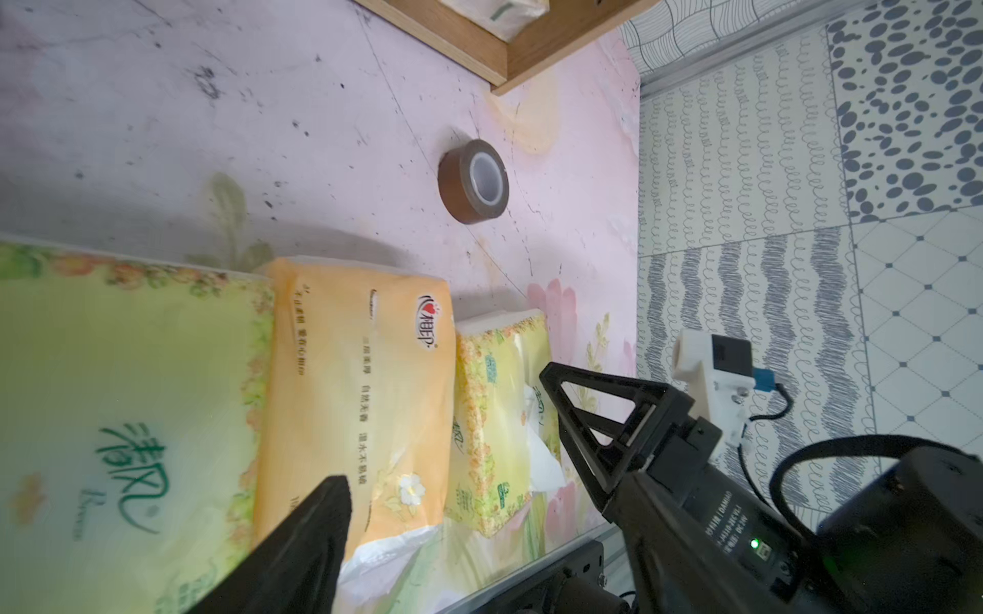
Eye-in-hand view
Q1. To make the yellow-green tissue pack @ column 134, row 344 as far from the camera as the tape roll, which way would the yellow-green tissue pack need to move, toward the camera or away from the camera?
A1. away from the camera

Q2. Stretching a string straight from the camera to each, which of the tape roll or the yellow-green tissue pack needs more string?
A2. the tape roll

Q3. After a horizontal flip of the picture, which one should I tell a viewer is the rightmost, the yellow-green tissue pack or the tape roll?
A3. the yellow-green tissue pack

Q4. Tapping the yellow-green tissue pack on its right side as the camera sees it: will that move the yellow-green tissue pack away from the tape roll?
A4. yes

